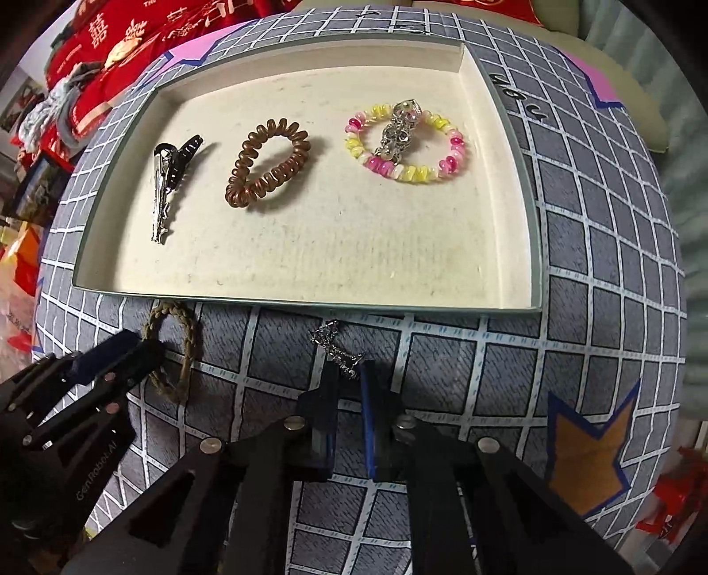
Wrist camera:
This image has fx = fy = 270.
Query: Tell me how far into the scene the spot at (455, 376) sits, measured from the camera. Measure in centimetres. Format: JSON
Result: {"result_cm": 12.4}
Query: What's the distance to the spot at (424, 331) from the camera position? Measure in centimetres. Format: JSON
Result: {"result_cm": 12.9}
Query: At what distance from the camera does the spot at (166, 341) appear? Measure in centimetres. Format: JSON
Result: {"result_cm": 14.4}
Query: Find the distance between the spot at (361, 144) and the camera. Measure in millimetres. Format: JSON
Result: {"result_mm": 140}
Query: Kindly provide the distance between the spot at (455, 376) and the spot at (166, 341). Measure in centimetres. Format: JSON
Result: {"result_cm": 17.0}
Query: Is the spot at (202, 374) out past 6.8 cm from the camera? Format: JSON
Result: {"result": true}
